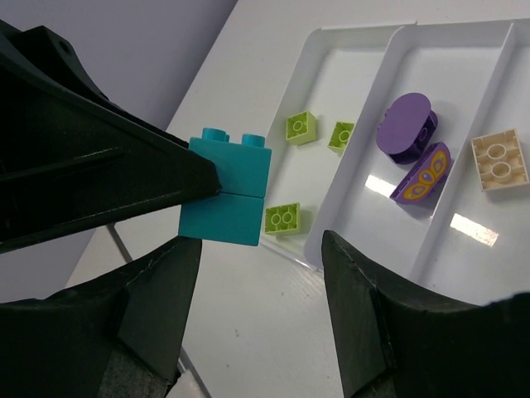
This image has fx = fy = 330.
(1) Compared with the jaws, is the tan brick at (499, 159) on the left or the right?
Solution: right
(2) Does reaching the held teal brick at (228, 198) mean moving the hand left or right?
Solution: left
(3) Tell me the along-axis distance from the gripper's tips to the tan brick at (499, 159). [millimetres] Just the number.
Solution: 108
